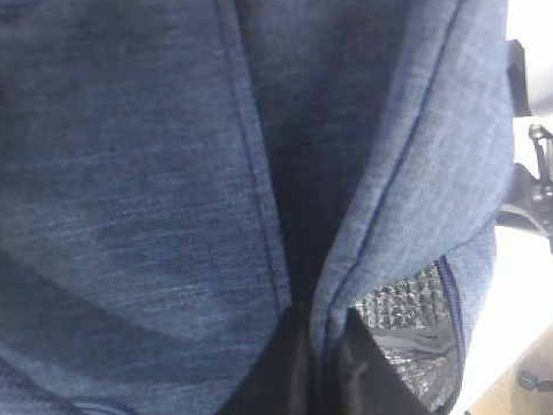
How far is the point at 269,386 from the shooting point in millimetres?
86

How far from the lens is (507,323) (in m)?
0.46

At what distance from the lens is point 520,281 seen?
1.532ft

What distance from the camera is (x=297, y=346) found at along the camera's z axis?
98mm

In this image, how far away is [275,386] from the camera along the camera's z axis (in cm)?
8.6

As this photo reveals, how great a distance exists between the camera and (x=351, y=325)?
0.346 feet

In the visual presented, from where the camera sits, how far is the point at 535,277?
1.571 ft

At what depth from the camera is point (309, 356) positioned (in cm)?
9.9

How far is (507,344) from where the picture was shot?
458 mm
